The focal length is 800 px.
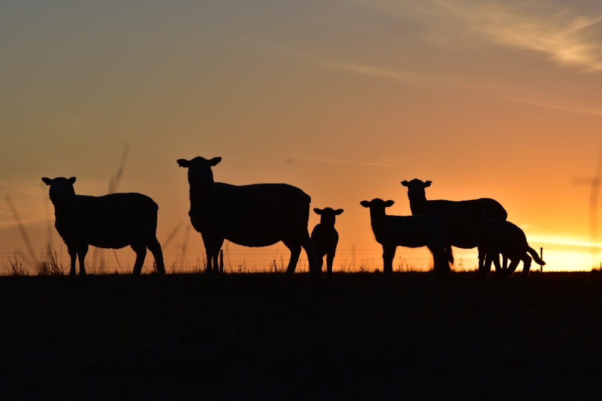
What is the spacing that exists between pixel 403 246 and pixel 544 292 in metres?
4.65

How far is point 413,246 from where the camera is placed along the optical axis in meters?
17.1

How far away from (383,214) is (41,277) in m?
7.17

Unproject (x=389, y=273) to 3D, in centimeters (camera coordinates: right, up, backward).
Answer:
(186, -154, -1670)

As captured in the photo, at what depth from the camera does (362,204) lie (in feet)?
58.1

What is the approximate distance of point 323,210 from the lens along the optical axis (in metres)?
17.7

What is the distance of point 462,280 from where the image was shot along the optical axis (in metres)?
14.9

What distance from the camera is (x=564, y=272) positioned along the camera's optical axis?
20125 millimetres

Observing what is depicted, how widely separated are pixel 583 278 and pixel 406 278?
3984 mm

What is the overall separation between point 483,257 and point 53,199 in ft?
30.2

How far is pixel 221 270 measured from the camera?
1786 centimetres

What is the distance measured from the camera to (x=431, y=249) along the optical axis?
1678cm

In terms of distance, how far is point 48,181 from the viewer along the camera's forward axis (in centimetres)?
1767

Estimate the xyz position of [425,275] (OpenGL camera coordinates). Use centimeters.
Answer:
(262, -158, -1670)

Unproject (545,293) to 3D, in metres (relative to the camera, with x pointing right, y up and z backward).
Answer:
(3.88, -1.48, -12.66)

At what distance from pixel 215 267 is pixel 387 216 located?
3.96 m

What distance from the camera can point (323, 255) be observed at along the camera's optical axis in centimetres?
1780
